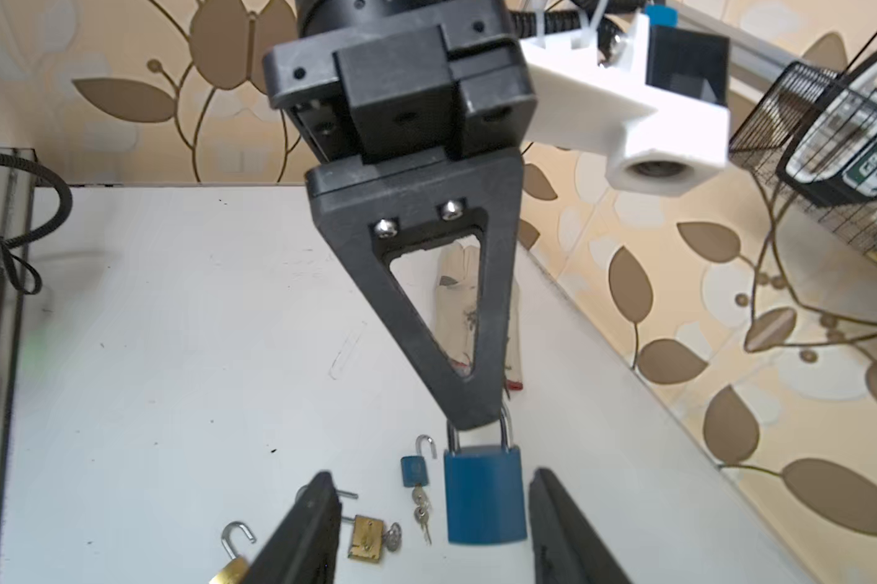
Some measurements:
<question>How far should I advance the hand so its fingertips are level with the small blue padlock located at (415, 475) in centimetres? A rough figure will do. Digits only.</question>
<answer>21</answer>
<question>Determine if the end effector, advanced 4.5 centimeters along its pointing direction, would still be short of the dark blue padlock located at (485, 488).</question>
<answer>no</answer>
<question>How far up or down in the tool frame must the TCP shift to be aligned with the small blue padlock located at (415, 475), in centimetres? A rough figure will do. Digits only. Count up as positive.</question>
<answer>-27</answer>
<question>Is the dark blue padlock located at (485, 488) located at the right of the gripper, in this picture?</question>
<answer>yes</answer>
